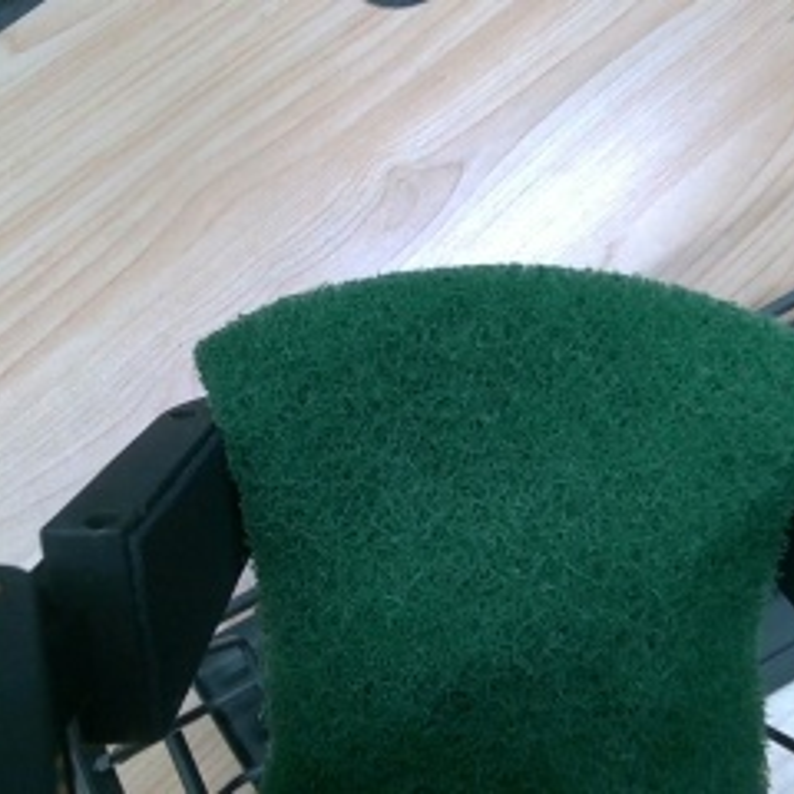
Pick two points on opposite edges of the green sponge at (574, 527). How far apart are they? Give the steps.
Physical size ≈ 6.2 cm
Edge pixels: (250, 530), (783, 526)
Apparent size = √((783 − 250)² + (530 − 526)²) = 533 px
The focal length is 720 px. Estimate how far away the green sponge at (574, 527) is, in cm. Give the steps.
Distance from the camera = focal length × physical size ÷ apparent size = 720 × 6.2 ÷ 533 = 8.4 cm
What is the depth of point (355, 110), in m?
0.279
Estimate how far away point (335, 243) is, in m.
0.267
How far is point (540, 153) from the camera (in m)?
0.271
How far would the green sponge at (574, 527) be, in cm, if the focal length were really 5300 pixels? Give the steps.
Distance from the camera = focal length × physical size ÷ apparent size = 5300 × 6.2 ÷ 533 = 61.7 cm
